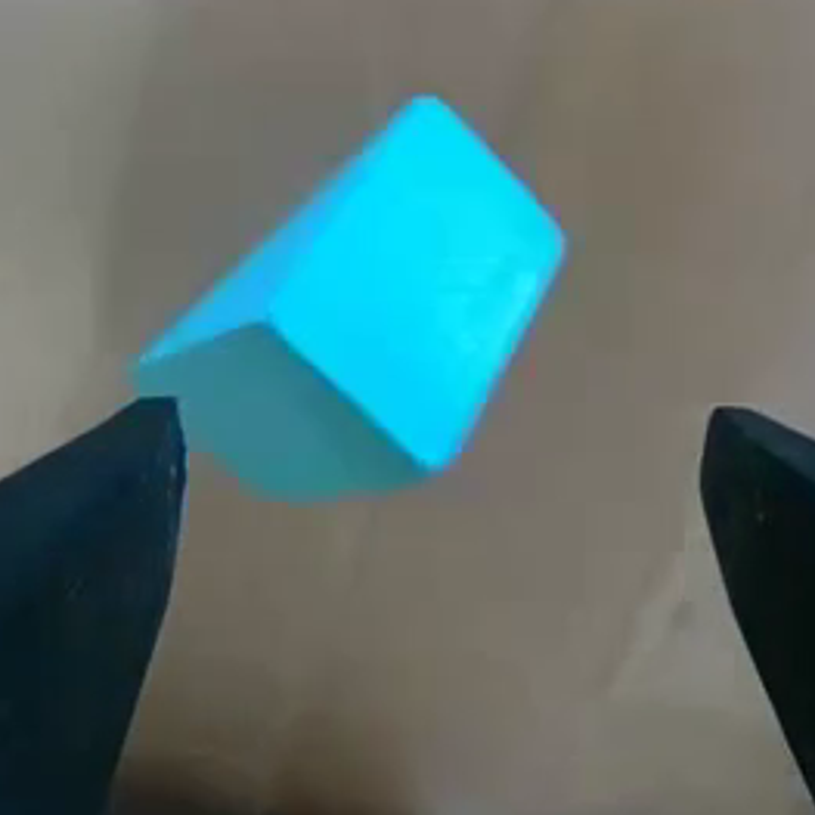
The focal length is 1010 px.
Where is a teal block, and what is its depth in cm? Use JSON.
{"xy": [354, 314], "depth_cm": 11.3}
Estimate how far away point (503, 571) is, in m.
0.154
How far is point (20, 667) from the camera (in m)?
0.067
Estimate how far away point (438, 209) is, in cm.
12.2
